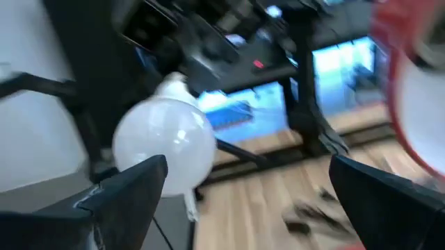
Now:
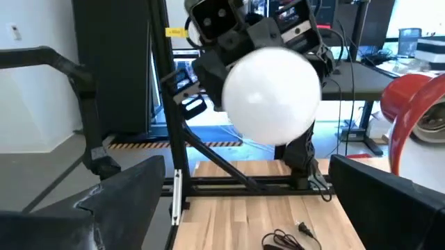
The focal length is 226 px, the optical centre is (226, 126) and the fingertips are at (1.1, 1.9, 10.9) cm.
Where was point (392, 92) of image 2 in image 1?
[384, 15]
